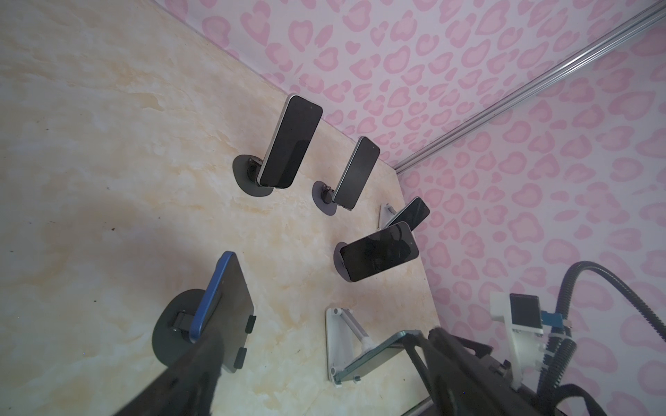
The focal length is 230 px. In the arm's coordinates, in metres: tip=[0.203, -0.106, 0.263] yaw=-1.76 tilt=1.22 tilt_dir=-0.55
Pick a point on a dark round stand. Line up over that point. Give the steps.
Dark round stand: at (246, 165)
Spot straight below the gripper: (151, 368)
Offset right in the image ≈ 0.044 m
Offset up in the image ≈ 0.300 m
Image right, in the arm's axes = (cos(yaw), sin(yaw)) = (cos(-1.76), sin(-1.76)) = (-0.188, -0.982)
Image up, in the arm's axes = (-sin(yaw), cos(yaw)) = (0.982, -0.188)
Move = offset right × image right + offset up × image up = 0.044 × (-0.188, -0.982) + 0.300 × (0.982, -0.188) = (0.286, -0.100) m
Goal = tip + move = (0.203, -0.106) + (0.286, -0.100) = (0.489, -0.206) m
Distance to move = √(0.286² + (-0.100)²) = 0.303 m
Lined up before moving (within 0.02 m)? 0.303 ≥ 0.02, so no
